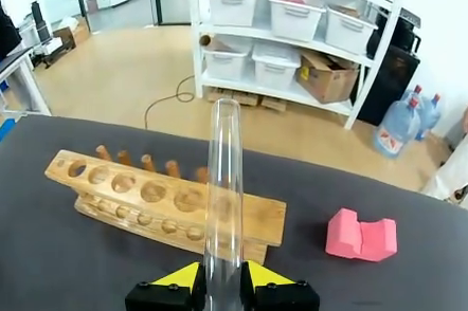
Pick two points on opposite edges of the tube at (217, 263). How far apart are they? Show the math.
Physical span ≈ 2.0 cm
Edge pixels: (203, 263), (240, 263)
Apparent span = 240 − 203 = 37 px
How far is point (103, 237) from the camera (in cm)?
23.2
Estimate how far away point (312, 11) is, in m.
0.82
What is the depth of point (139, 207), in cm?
16.8
